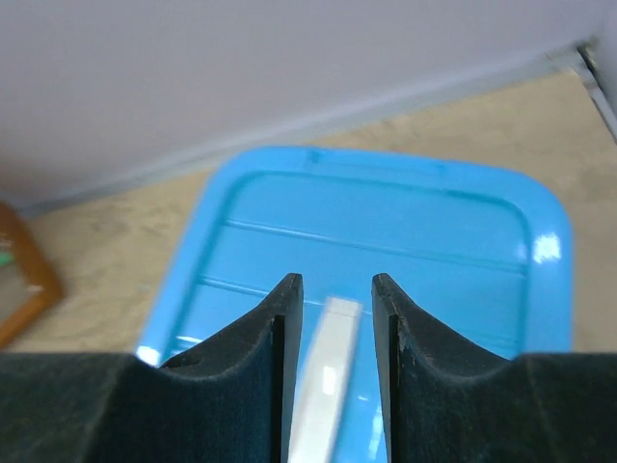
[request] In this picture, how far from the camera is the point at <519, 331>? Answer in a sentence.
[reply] That's 8.1 in.
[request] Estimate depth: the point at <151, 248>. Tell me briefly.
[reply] Estimated at 20.4 in.
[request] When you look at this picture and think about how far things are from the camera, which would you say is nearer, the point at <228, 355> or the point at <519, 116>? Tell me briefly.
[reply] Closer: the point at <228, 355>
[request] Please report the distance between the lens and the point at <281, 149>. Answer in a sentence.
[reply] That's 11.3 in.
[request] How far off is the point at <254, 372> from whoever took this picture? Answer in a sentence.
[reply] Its depth is about 2.8 in.
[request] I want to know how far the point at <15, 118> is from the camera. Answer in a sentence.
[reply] The depth is 18.4 in.
